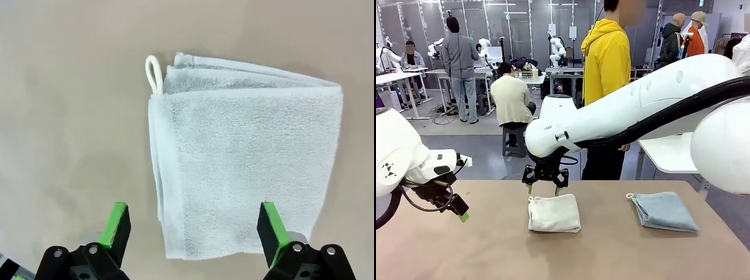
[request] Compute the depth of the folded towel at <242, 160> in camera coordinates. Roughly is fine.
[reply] 222 mm.
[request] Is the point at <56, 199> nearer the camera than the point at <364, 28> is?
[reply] No.
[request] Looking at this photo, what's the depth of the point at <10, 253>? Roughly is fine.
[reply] 418 mm.
